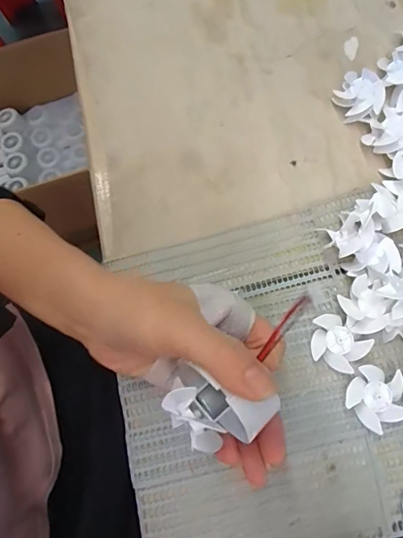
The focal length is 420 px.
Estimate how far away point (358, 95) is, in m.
0.325
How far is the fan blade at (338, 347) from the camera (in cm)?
28.5
